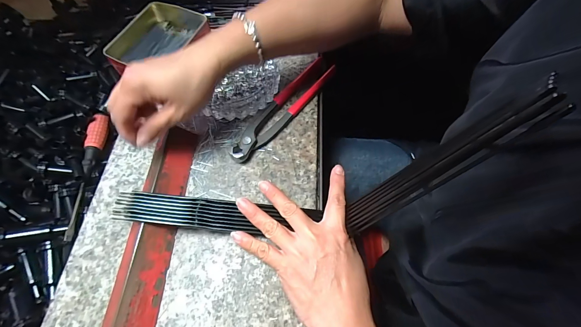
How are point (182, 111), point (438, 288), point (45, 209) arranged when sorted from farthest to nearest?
point (45, 209), point (182, 111), point (438, 288)

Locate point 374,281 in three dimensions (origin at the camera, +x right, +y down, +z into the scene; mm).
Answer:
(138, 193, 457)

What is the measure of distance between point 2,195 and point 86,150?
90mm

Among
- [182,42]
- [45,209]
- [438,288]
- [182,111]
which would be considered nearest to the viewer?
[438,288]

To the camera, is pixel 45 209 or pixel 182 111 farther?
pixel 45 209

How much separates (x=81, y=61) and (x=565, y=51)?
1.896 ft

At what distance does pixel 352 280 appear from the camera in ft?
0.832

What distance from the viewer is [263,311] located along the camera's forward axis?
0.880ft

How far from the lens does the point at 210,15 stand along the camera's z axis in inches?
18.32

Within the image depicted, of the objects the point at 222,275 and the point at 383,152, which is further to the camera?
the point at 383,152

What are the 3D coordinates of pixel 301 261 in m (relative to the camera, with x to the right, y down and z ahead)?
(0.010, 0.091, 0.258)

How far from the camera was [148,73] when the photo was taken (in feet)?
0.854

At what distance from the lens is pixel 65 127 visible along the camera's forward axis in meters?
0.356

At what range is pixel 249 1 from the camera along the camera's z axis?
1.631 feet

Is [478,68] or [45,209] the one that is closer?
[478,68]

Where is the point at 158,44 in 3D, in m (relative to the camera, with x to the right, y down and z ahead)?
(-0.202, -0.183, 0.425)

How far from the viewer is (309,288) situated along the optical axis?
249mm

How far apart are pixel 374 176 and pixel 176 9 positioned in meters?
0.403

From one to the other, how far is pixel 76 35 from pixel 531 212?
0.636 metres

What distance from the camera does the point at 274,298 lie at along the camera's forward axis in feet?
0.896

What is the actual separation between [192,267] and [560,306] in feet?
0.958

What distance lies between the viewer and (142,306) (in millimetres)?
260

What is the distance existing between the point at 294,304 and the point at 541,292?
18.4 centimetres
